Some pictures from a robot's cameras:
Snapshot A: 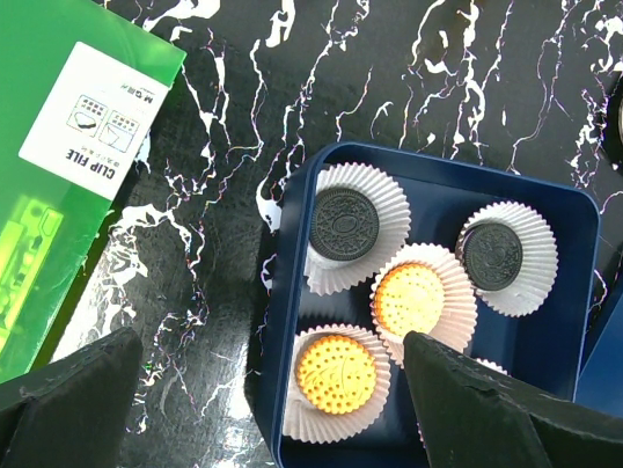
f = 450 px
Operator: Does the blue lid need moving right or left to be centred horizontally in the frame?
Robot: left
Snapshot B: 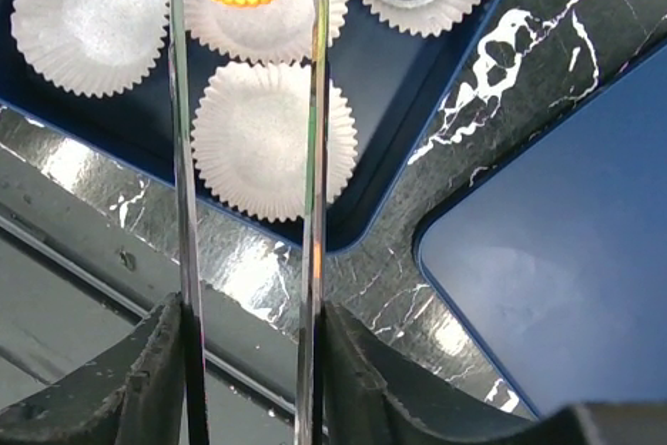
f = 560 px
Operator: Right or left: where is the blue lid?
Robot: right
